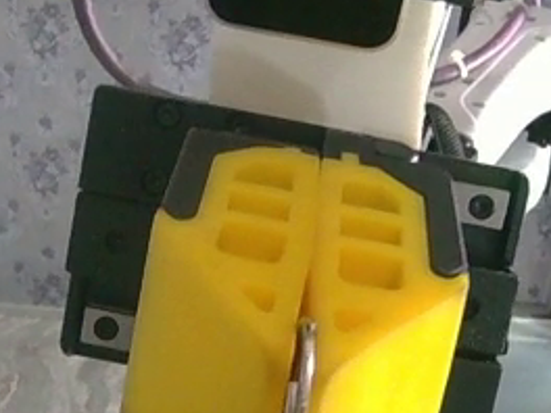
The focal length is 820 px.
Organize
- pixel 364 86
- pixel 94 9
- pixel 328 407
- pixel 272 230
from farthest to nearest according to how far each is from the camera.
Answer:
pixel 94 9 → pixel 364 86 → pixel 272 230 → pixel 328 407

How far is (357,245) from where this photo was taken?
0.429 ft

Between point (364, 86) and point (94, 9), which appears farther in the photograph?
point (94, 9)

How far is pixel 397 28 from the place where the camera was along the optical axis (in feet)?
0.55

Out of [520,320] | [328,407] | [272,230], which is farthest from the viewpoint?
[520,320]

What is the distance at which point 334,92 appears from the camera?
17.9 centimetres

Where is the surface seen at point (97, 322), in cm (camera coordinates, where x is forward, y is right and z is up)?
(19.2, -4.2, -2.7)

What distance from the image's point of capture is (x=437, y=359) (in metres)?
0.12

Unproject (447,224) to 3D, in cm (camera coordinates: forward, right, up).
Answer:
(14.2, 3.0, -0.3)

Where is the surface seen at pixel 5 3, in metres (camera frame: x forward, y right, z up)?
(0.658, -0.221, 0.166)

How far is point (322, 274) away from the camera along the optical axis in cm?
12.2

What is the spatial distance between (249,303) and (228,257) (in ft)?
0.03

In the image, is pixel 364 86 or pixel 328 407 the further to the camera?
pixel 364 86

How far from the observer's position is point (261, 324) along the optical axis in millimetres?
109

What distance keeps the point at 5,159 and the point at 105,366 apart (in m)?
0.21

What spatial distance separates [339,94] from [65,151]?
0.57 m

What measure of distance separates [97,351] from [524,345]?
0.61m

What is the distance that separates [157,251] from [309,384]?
0.03 metres

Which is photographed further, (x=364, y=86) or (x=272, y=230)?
(x=364, y=86)

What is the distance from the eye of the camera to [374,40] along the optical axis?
0.17m

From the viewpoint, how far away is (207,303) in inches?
4.52

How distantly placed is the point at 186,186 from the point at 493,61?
30.9 centimetres

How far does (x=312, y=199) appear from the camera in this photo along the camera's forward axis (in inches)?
5.53
